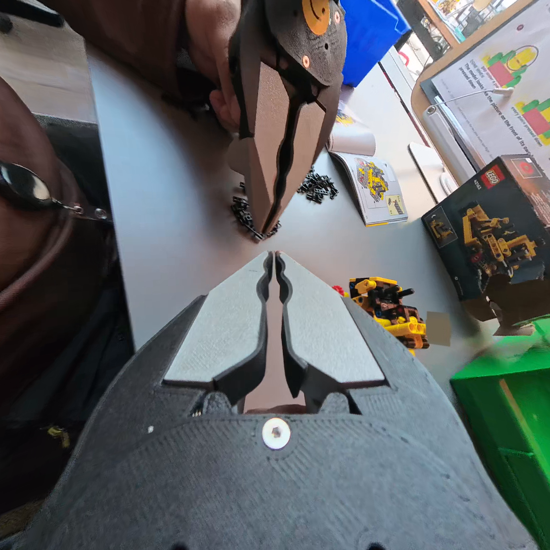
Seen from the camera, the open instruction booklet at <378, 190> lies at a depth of 31.7 centimeters.
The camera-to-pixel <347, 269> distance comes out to 24.8 centimeters.
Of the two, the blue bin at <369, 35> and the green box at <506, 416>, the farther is the blue bin.
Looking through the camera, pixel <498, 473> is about 22.4 centimeters away.
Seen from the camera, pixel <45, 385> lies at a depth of 20.1 centimeters.
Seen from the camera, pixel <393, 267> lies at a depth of 28.6 centimeters.
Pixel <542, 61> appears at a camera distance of 30.2 centimeters.
